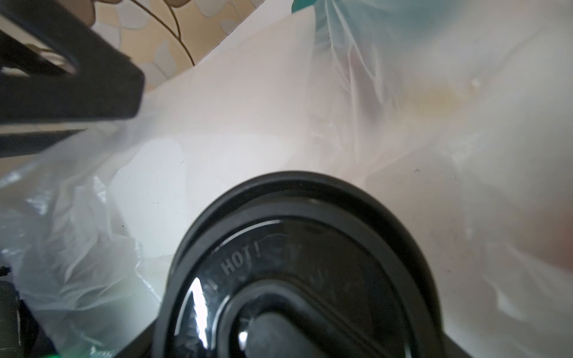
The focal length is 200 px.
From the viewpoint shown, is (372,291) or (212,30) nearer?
(372,291)

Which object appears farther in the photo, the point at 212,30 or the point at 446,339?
the point at 212,30

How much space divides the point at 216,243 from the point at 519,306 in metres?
0.29

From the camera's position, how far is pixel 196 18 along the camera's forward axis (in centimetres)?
43.8

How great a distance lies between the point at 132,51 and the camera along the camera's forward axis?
0.40 m

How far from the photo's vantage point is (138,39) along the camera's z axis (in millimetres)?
394

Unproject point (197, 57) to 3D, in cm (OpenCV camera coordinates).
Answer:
(-22.6, -26.8, 48.4)

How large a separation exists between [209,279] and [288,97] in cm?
30.7

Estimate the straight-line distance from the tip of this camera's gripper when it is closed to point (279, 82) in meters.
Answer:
0.32

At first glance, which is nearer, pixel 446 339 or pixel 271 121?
pixel 446 339

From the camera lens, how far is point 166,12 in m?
0.40

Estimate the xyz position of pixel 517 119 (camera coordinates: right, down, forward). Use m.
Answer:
(0.280, -0.065, 0.247)

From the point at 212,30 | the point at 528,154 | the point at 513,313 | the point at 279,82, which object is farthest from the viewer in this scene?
the point at 212,30

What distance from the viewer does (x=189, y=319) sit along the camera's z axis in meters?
0.06

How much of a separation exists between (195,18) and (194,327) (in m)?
0.55

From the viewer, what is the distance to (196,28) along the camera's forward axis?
0.45m

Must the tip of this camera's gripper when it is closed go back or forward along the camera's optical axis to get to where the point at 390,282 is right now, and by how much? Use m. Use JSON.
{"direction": "back", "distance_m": 0.039}

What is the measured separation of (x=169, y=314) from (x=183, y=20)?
536 millimetres

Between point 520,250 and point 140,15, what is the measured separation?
64.8cm

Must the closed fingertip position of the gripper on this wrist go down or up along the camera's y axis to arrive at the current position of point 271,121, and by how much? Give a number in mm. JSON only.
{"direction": "up", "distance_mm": 132}

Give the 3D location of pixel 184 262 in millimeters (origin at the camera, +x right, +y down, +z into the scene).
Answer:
(-33, 25, 63)

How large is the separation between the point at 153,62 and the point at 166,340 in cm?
52.5

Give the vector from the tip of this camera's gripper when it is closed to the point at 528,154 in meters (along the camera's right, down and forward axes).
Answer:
(0.276, -0.074, 0.137)

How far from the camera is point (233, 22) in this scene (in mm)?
492

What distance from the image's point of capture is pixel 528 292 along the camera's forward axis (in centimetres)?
19.3

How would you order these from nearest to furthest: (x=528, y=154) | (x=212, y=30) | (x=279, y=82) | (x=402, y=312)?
1. (x=402, y=312)
2. (x=528, y=154)
3. (x=279, y=82)
4. (x=212, y=30)

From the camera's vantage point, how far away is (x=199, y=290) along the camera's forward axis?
0.06 metres
